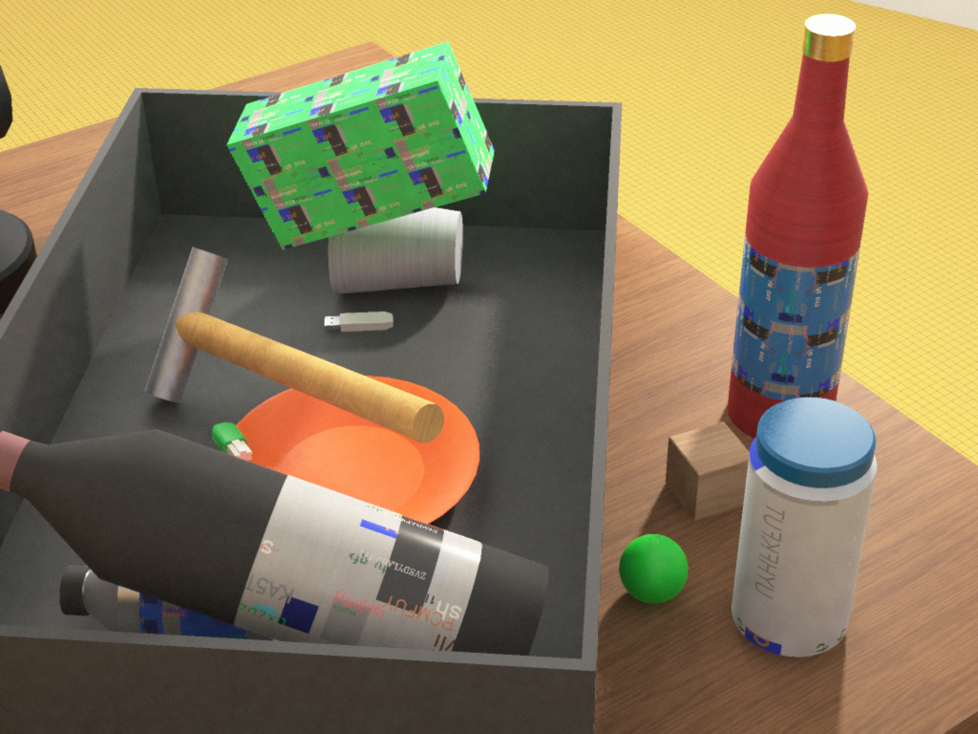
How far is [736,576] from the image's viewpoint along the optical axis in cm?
93.9

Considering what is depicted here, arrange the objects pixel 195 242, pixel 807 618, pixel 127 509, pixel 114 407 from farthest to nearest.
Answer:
pixel 195 242 > pixel 114 407 > pixel 807 618 > pixel 127 509

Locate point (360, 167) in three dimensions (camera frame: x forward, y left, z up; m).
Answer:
(1.120, 0.092, 0.143)

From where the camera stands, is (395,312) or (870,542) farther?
(395,312)

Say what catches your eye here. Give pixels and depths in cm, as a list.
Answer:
- jar (803,526): 86.8 cm
- cube (707,470): 101.2 cm

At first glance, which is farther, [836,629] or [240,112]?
[240,112]

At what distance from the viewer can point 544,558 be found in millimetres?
1005

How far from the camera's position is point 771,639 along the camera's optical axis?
929mm

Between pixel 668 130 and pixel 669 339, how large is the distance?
189.6 centimetres

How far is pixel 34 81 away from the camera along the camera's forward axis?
10.592 ft

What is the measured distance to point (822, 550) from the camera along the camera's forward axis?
87.9 cm

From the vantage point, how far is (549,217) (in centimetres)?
131.3

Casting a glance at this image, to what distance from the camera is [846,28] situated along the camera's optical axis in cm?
93.9

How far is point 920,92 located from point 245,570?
2.606 m

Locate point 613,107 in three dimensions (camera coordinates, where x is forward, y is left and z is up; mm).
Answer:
(1244, -100, 207)

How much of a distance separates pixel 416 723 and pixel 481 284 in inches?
20.09

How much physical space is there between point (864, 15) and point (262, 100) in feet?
8.334

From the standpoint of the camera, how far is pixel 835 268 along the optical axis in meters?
1.009
